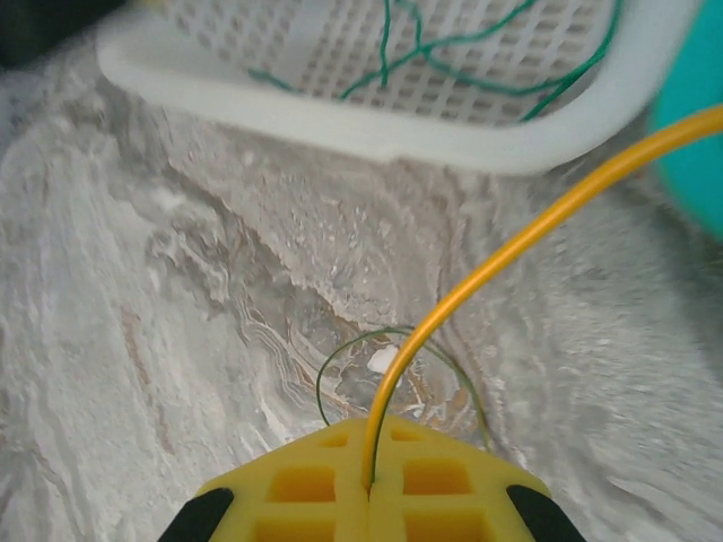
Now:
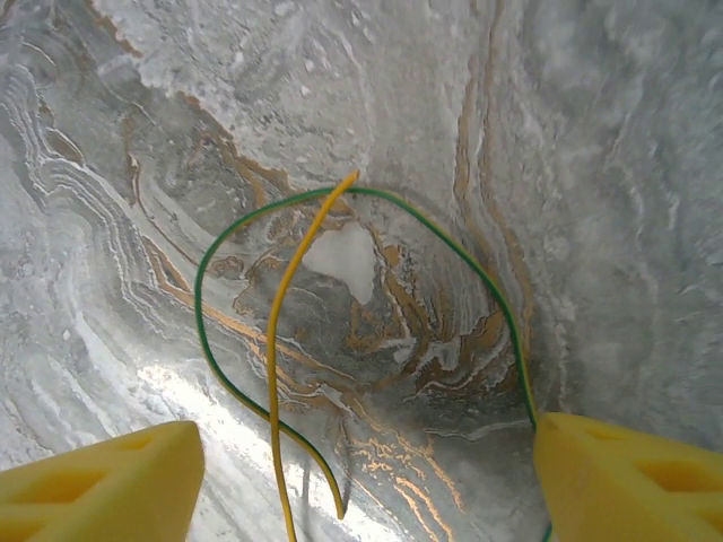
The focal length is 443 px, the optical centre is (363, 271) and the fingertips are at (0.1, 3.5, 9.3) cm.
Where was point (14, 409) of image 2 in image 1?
[231, 451]
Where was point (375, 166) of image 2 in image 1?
[399, 315]
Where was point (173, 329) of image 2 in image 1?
[306, 405]
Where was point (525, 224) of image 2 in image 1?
[473, 339]
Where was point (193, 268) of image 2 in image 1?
[316, 372]
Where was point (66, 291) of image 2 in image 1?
[257, 388]
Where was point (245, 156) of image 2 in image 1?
[339, 315]
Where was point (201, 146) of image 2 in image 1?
[318, 311]
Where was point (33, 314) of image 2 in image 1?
[241, 400]
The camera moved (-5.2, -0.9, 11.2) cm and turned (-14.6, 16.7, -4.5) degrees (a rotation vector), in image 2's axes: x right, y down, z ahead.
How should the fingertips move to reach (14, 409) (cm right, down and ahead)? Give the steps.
In image 1: (231, 451)
Lens distortion: small
Without the rotation = (231, 451) rotated by (14.6, -16.7, 4.5) degrees = (76, 328)
Disparity in y = 328 - 409 = -81 px
Pixels from centre = 328 - 271 = 57 px
Depth = (focal length × move down - pixels from centre × move ahead) / disparity = (443 × (-0.9) - 57 × 11.2) / (-81) = (-398.7 - 638.4) / (-81) = -1037.1 / (-81) = 12.8 cm
Right of the camera = (x - centre x) × depth / focal length = (14 - 363) × 12.8 / 443 = -10.1 cm
Down from the camera = (y - centre y) × depth / focal length = (409 - 271) × 12.8 / 443 = 4.0 cm
Offset = (right, down, depth) - fingertips = (-10.1, 4.0, 12.8) - (0.1, 3.5, 9.3) = (-10.2, 0.5, 3.5) cm
Between the fingers? no
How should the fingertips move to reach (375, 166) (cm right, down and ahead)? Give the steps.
In image 1: (399, 315)
Lens distortion: small
Without the rotation = (399, 315) rotated by (14.6, -16.7, 4.5) degrees = (268, 198)
Disparity in x = 268 - 375 = -107 px
Pixels from centre = 268 - 363 = -95 px
Depth = (focal length × move right - pixels from centre × move ahead) / disparity = (443 × (-5.2) - (-95) × 11.2) / (-107) = (-2303.6 - (-1064)) / (-107) = -1239.6 / (-107) = 11.6 cm
Right of the camera = (x - centre x) × depth / focal length = (375 - 363) × 11.6 / 443 = 0.3 cm
Down from the camera = (y - centre y) × depth / focal length = (166 - 271) × 11.6 / 443 = -2.7 cm
Offset = (right, down, depth) - fingertips = (0.3, -2.7, 11.6) - (0.1, 3.5, 9.3) = (0.2, -6.2, 2.3) cm
Between the fingers? no
